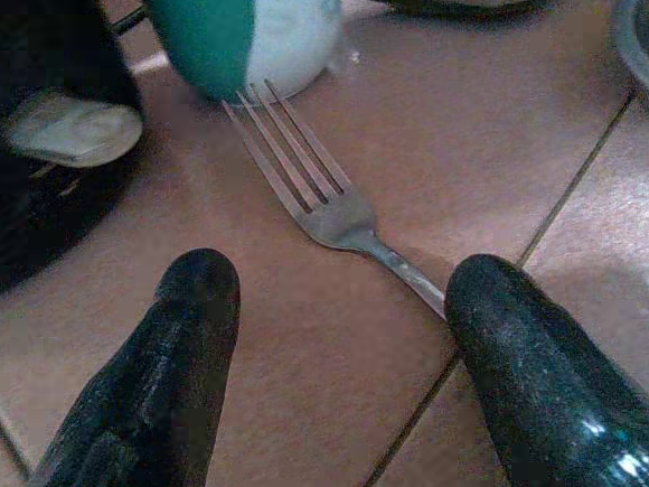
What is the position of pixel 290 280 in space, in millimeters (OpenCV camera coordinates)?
(-9, 10, 125)

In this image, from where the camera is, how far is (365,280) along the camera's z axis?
4.76 inches

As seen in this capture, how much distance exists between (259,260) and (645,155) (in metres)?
0.117

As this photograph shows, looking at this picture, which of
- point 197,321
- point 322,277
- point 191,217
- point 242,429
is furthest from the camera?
point 191,217

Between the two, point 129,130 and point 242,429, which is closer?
point 242,429

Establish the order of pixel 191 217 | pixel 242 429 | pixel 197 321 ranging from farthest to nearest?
pixel 191 217 → pixel 242 429 → pixel 197 321

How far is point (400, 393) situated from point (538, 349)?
40mm

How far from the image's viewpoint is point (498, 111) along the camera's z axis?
15.6cm

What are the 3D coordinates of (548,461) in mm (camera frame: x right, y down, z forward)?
(30, 29, 60)

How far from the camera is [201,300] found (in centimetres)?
8.2

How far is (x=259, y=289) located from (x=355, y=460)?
0.051 meters

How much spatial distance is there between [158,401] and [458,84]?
154 millimetres

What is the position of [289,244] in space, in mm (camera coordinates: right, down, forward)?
(-10, 0, 133)

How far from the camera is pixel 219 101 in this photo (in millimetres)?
181

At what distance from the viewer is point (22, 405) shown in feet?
0.374

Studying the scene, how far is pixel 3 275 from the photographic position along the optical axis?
0.134 m

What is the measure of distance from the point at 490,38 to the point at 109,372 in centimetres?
18.7

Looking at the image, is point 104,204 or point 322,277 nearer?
point 322,277

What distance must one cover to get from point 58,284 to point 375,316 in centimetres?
10.0

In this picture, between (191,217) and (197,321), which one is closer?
(197,321)

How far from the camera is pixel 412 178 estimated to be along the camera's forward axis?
14.2 cm

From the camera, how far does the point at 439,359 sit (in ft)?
0.341

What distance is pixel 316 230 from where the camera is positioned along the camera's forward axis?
0.439 feet
